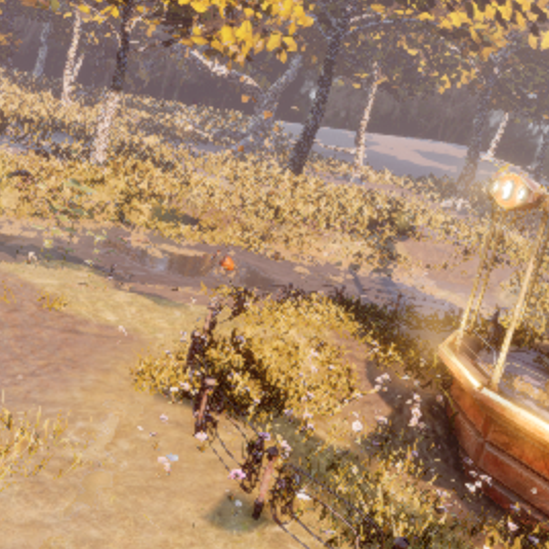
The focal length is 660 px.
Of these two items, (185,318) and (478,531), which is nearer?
(478,531)

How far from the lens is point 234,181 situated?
38.1 meters

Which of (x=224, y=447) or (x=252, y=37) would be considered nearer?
(x=224, y=447)

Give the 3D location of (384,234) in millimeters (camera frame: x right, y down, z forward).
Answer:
(5415, -2096, 31678)

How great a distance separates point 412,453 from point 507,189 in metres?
5.07

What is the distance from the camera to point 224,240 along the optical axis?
2796 cm

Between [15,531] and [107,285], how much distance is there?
34.2 ft

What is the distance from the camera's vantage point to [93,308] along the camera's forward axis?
14.7m

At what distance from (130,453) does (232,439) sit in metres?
1.62

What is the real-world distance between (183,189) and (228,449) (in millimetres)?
20714

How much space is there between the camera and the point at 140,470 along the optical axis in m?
9.30

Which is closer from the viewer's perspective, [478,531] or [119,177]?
[478,531]

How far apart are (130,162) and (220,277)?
1139 centimetres

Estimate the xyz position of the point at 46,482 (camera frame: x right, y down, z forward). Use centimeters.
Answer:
(-278, 249, 856)

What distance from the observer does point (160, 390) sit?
11.6 metres

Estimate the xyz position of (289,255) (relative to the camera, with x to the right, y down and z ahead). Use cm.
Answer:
(74, -100, 2863)

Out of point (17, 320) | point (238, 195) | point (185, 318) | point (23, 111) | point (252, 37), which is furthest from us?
point (23, 111)

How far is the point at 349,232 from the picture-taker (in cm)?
3137

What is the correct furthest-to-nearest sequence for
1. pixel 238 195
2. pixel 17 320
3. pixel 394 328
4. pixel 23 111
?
1. pixel 23 111
2. pixel 238 195
3. pixel 394 328
4. pixel 17 320

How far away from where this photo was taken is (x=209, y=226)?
29.0m

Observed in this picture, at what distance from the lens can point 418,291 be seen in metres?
28.0

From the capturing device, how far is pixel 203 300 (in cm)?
1834

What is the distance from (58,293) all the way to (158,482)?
23.5ft
